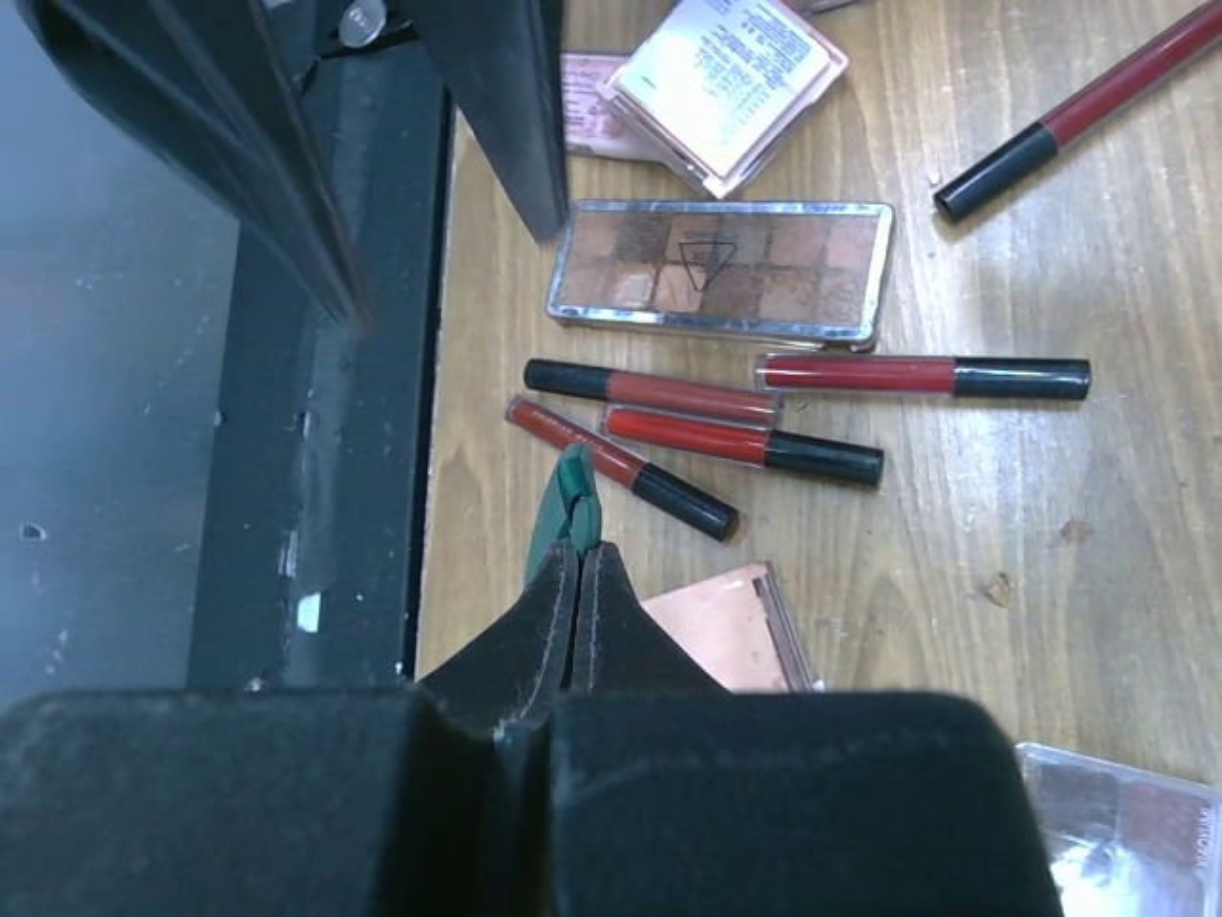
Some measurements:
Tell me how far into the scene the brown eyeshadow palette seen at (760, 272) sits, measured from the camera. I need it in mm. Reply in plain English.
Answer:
In camera coordinates, the brown eyeshadow palette seen at (760, 272) has a depth of 273 millimeters.
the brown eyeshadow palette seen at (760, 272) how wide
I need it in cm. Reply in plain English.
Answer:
Side to side, the width of the brown eyeshadow palette seen at (760, 272) is about 5.1 centimeters.
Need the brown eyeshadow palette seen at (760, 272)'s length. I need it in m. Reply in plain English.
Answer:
At full length, the brown eyeshadow palette seen at (760, 272) measures close to 0.127 meters.
